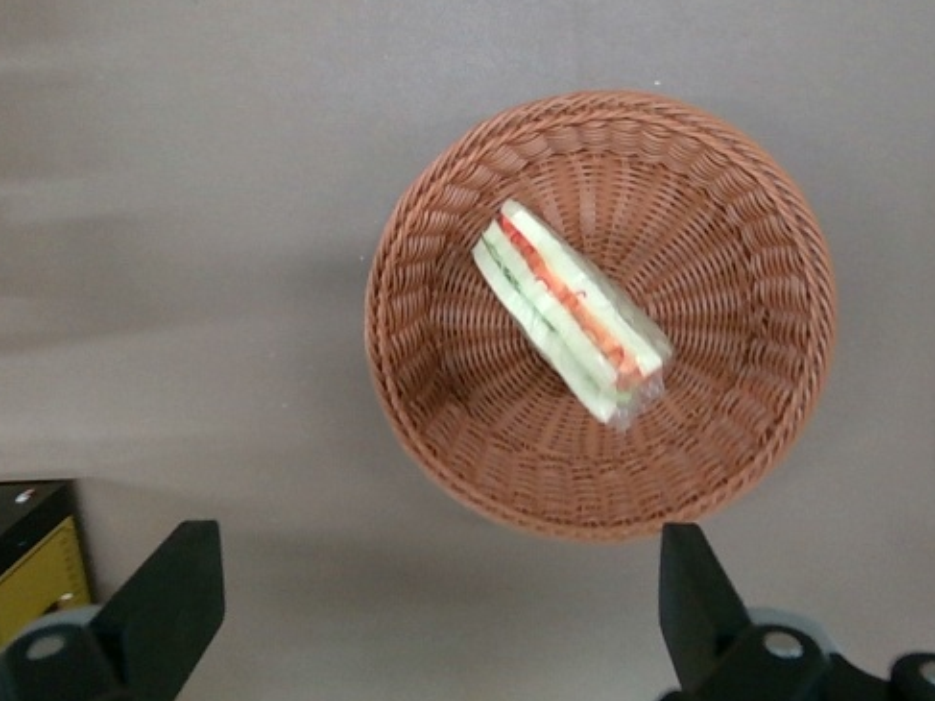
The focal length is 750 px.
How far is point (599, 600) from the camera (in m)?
0.572
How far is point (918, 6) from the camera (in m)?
0.467
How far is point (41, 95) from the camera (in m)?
0.496
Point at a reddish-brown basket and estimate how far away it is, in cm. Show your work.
Position in the image: (665, 196)
Edges: (367, 315), (834, 315)
Apparent span = 834 - 367 = 467 px
Real span ≈ 28.9 cm
Depth = focal length * real span / apparent span = 750 * 28.9 / 467 = 46.4 cm
